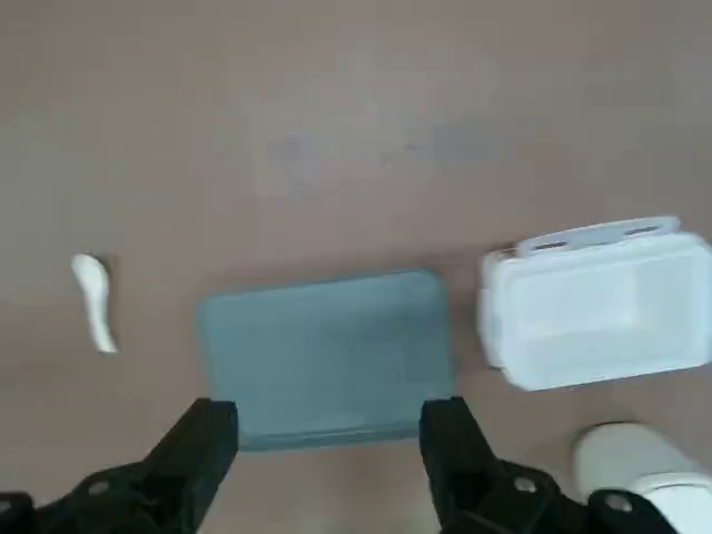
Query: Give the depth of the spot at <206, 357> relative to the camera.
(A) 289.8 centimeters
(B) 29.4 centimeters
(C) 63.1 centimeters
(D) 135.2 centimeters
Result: C
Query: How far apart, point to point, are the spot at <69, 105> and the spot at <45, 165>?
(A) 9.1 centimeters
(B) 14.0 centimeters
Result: A
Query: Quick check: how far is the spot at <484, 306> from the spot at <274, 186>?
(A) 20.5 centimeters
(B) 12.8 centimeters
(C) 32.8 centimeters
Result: C
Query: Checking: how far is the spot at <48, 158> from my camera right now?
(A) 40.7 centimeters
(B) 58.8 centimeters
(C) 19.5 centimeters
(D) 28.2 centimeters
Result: B
